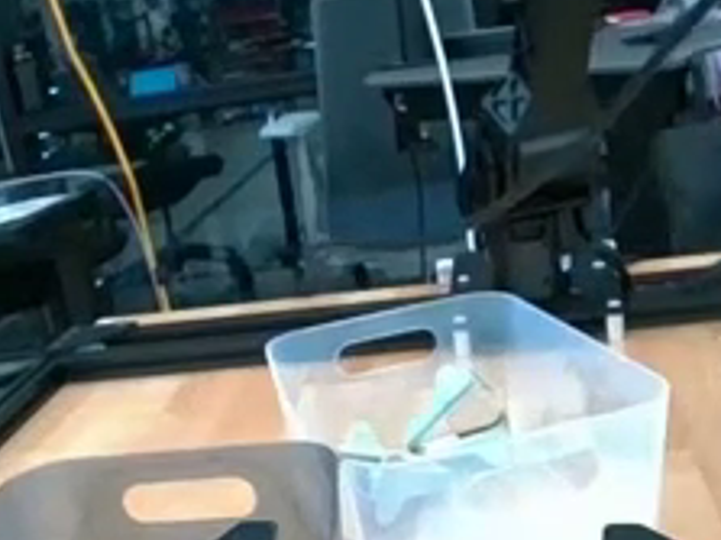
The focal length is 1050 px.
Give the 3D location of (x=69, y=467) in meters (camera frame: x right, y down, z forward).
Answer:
(-0.126, 0.086, 0.445)

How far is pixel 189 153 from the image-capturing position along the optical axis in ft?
11.50

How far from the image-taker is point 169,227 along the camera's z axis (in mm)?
3575

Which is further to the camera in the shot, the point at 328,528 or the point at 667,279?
the point at 667,279

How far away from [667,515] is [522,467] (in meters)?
0.13

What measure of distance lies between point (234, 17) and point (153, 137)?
0.52m

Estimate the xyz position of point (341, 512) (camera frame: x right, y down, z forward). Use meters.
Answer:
(-0.009, 0.103, 0.434)

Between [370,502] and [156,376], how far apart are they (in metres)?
0.44

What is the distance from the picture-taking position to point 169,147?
3.49 metres

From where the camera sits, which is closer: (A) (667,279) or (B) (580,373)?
(B) (580,373)

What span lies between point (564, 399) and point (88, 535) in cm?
25.1

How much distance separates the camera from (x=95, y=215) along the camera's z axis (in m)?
2.47

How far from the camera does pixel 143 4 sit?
3.62 m

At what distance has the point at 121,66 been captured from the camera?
3.64 meters

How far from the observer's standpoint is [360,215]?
228.9 centimetres

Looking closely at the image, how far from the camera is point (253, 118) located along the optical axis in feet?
11.52

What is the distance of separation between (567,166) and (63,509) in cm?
39.3

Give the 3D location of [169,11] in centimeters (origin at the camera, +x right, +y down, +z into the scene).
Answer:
(-64.8, -86.4, 363.4)

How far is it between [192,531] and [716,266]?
1.729ft

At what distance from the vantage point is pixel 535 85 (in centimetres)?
66.7
